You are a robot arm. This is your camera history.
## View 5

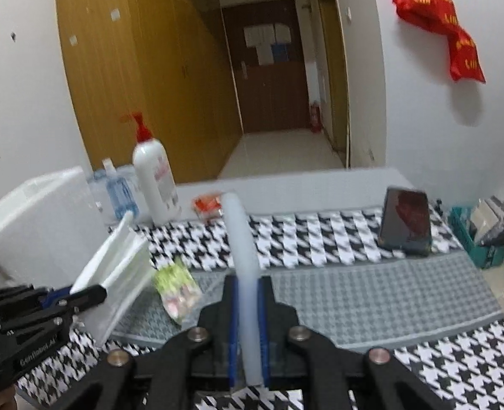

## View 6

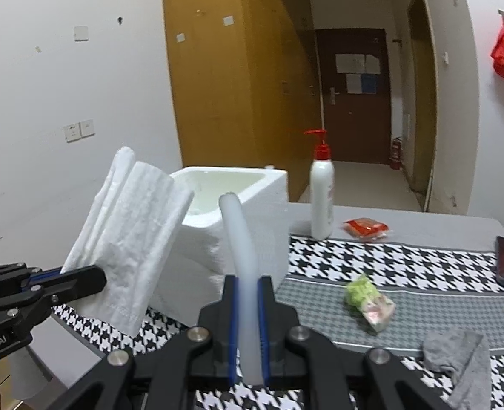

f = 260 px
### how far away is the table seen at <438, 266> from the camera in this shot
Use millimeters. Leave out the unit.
345

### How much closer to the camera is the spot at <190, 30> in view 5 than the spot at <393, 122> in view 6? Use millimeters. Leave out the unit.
1322

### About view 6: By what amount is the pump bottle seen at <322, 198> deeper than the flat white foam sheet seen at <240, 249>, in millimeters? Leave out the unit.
310

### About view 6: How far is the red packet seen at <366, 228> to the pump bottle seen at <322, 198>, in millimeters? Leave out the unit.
105

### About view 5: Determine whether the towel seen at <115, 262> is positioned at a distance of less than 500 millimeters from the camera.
Yes.

